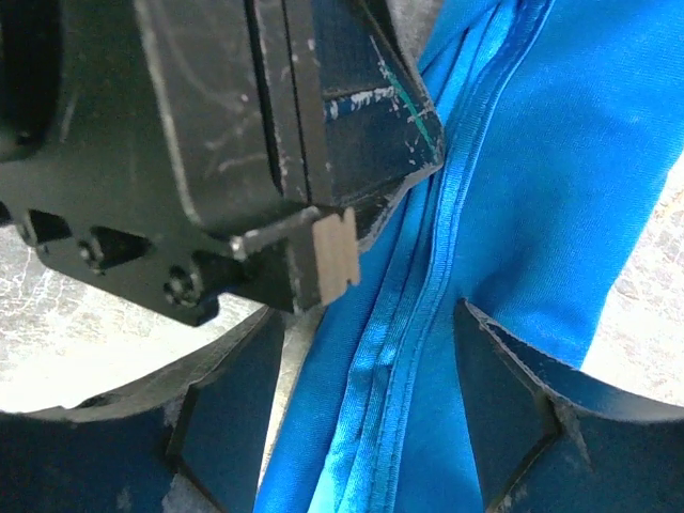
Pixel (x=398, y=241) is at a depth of 5.7 in.
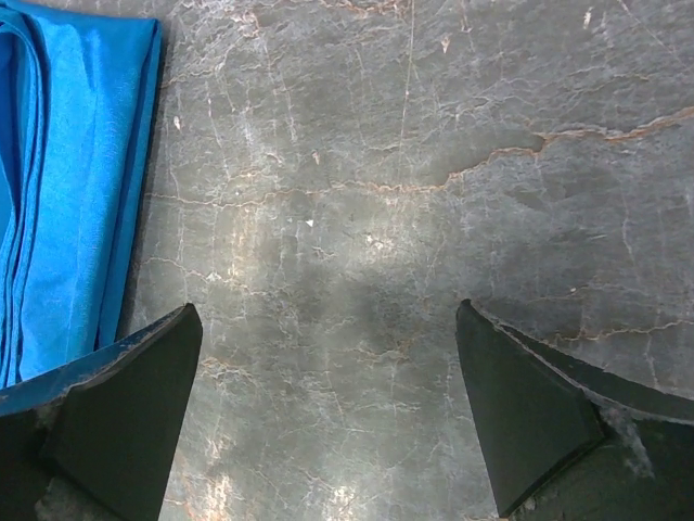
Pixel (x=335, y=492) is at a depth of 7.3 in.
